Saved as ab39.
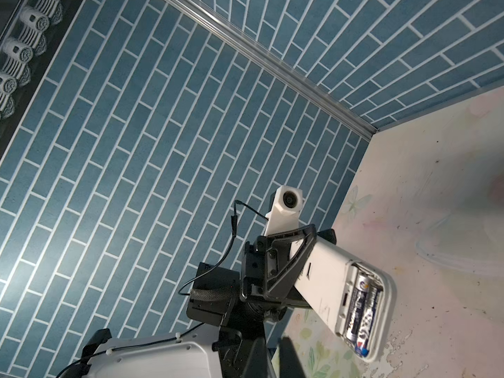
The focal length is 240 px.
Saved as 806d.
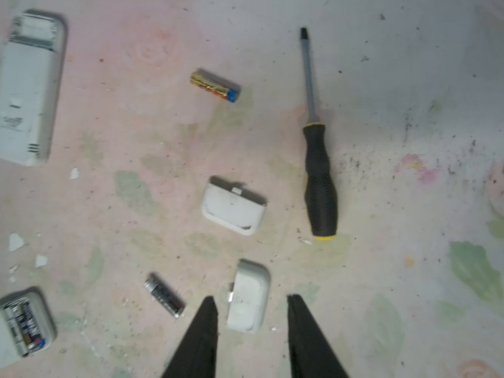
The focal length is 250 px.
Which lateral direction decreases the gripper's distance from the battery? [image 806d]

left

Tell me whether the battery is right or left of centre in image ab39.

right

